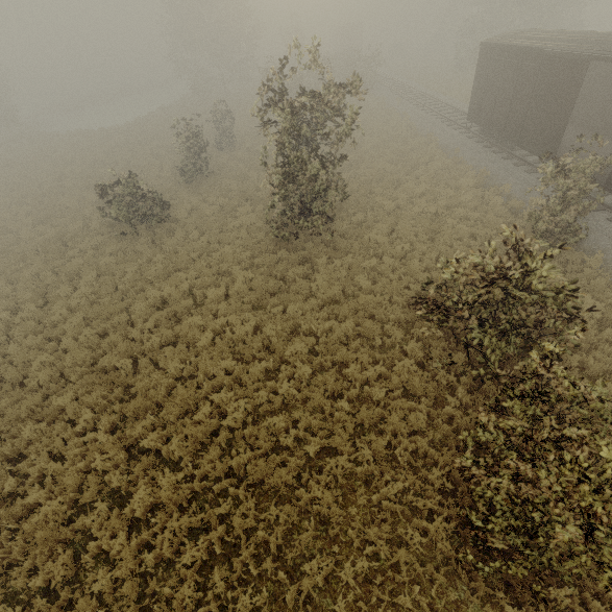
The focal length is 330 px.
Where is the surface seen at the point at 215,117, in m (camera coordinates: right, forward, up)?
(-6.91, 25.18, 14.27)

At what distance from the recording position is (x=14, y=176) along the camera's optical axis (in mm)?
28729

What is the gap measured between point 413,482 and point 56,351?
39.5 ft

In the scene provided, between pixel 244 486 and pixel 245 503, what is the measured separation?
0.32 meters

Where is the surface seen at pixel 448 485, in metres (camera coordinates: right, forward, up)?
(2.85, 6.74, -3.60)

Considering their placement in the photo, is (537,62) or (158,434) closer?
(158,434)

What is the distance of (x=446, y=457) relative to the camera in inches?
273

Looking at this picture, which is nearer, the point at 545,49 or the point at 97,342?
the point at 97,342

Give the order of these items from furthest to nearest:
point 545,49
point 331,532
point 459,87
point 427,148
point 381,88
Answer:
point 381,88 → point 459,87 → point 427,148 → point 545,49 → point 331,532

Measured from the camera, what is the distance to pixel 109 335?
10.7m

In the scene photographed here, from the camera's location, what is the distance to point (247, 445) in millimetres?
8172

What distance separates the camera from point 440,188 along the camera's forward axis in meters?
17.2

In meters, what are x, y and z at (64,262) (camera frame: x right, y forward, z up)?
(-11.99, 16.17, 2.16)

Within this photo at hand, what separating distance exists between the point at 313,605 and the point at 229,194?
61.5 feet

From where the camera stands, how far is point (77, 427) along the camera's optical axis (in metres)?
8.55

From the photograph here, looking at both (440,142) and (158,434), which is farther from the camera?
(440,142)

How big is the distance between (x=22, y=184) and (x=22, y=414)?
83.6ft

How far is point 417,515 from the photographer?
669cm

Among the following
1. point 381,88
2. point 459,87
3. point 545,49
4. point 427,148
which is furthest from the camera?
point 381,88

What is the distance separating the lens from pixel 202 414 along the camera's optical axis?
8.44 metres
